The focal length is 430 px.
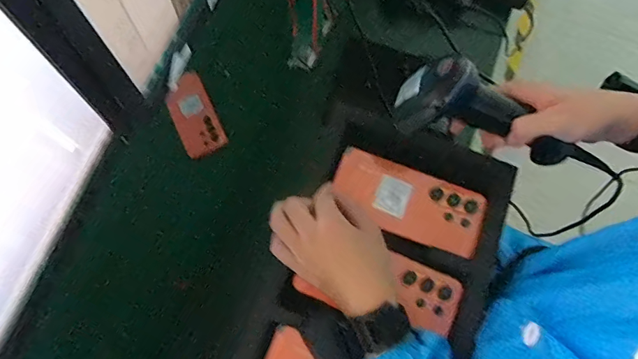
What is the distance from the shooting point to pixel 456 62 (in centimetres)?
40.2

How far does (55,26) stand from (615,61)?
188.5 centimetres

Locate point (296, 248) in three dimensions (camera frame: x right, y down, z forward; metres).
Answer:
(-0.022, 0.068, 0.420)

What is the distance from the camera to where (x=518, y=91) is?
0.414 metres

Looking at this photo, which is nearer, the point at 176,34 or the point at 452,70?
the point at 176,34

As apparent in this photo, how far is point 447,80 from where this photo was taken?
1.331 feet

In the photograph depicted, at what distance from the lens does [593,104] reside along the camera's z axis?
15.21 inches

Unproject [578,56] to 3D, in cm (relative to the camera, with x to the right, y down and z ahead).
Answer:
(99.0, -47.0, 163.3)

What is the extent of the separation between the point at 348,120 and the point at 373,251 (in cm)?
53.2

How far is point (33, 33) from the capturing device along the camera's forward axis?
21.6 centimetres

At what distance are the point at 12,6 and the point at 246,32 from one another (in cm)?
68.3

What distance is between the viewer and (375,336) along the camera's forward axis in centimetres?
38.3

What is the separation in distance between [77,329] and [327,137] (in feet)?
2.054

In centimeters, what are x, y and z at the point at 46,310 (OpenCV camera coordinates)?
(-26.9, 12.9, 42.3)

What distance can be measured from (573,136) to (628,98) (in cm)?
5.9

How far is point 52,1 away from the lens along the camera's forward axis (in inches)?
8.53

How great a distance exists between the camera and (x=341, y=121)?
0.924 meters

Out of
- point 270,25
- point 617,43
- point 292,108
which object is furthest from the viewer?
point 617,43

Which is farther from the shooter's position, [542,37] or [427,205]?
[542,37]

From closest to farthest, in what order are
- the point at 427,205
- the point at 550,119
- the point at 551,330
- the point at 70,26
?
1. the point at 70,26
2. the point at 551,330
3. the point at 550,119
4. the point at 427,205

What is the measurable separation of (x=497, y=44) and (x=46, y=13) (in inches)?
34.41

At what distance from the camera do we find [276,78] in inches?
35.50

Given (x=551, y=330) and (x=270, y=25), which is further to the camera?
(x=270, y=25)
